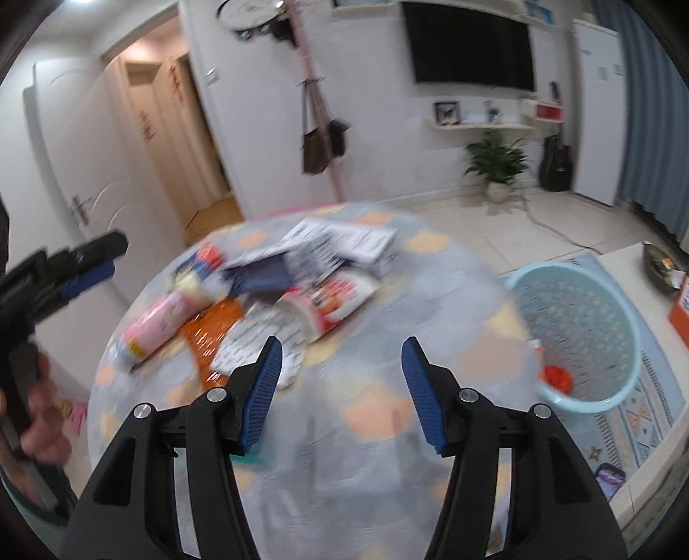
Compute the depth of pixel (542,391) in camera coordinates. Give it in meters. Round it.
Approx. 0.16 m.

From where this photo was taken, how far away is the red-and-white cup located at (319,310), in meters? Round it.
Approx. 0.22 m.

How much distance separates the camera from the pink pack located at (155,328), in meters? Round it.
Approx. 0.25 m.

